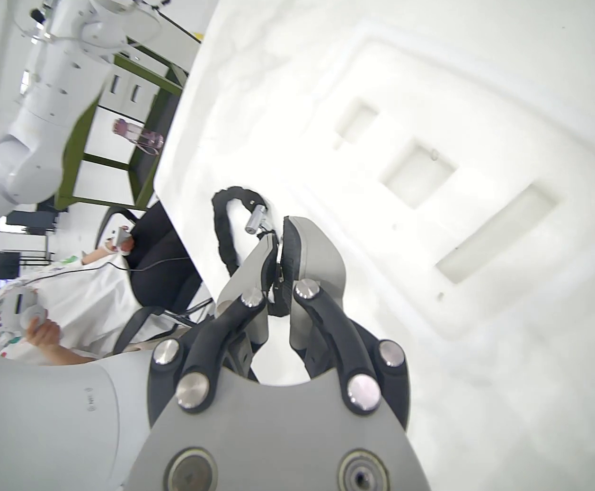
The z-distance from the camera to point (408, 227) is 22 cm.
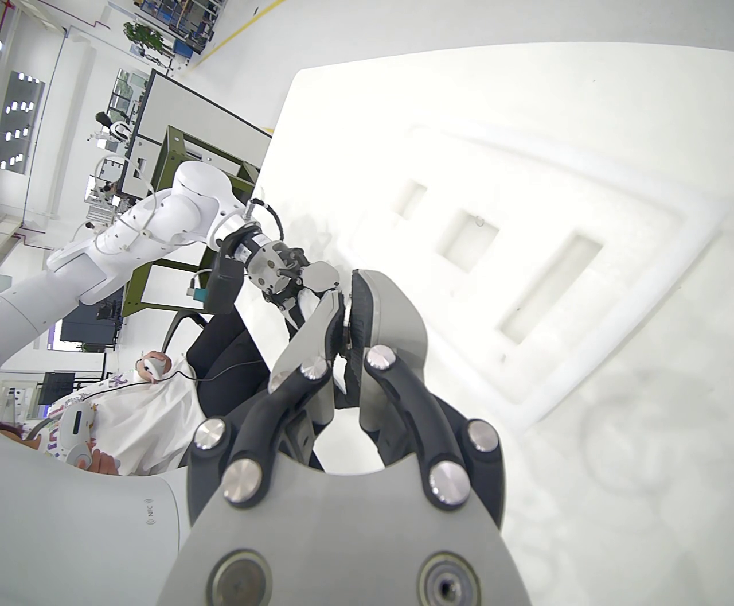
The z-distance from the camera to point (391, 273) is 32 cm.
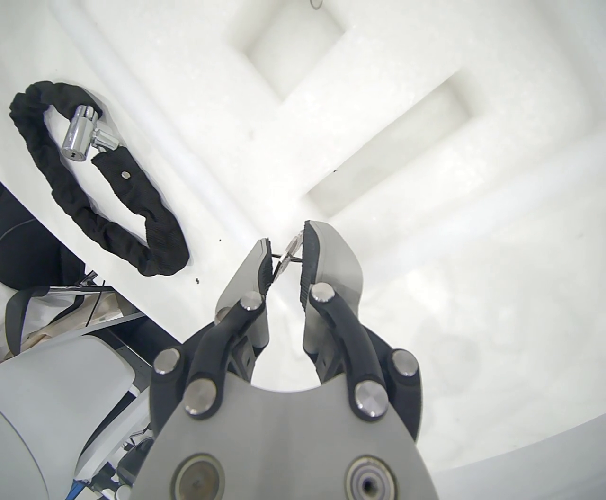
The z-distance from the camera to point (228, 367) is 7 cm.
